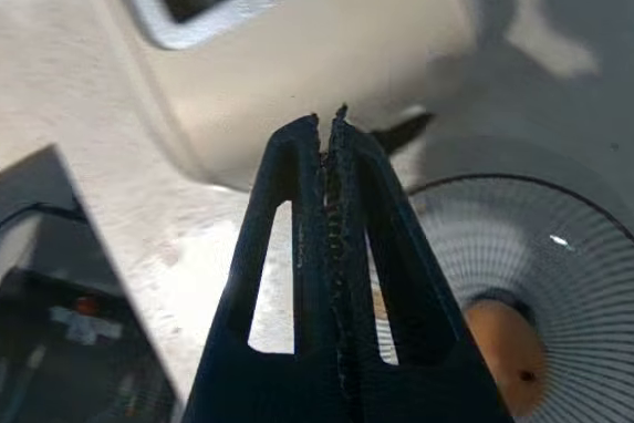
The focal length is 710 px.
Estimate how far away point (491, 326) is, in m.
0.360
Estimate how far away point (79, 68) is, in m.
0.424
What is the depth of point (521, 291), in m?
0.382
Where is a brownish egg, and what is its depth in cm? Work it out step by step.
Pixel: (507, 339)
Opposite edges: (488, 300), (538, 405)
Apparent span = √((538 - 488)² + (405 - 300)²) = 116 px
True span ≈ 5.6 cm
Distance = focal length · true span / apparent span = 710 · 5.6 / 116 = 34.3 cm
